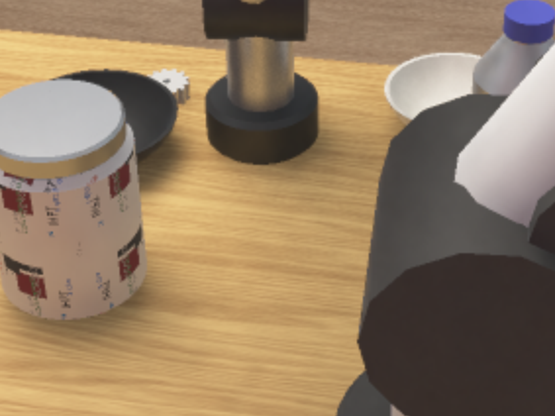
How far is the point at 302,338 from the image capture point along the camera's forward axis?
32.38 inches

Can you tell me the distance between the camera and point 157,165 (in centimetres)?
96.0

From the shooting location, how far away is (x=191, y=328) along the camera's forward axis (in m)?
0.832

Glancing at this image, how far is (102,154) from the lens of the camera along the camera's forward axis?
77.9 centimetres

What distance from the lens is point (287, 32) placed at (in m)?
0.901

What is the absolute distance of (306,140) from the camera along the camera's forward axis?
3.145 ft

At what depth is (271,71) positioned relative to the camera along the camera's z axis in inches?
36.53

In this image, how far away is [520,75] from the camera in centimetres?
82.8

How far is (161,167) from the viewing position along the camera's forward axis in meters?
0.958
